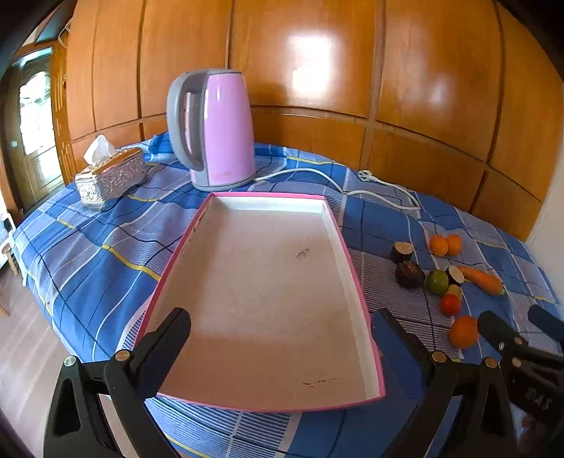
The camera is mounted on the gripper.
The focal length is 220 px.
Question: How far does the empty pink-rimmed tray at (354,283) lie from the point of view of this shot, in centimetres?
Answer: 19.8

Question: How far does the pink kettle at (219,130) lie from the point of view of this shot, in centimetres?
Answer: 33.6

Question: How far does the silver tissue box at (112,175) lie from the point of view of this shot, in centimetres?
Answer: 35.6

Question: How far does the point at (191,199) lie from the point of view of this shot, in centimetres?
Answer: 37.9

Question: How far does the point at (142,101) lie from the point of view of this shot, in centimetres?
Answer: 52.7

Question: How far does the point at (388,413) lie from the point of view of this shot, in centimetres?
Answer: 12.1

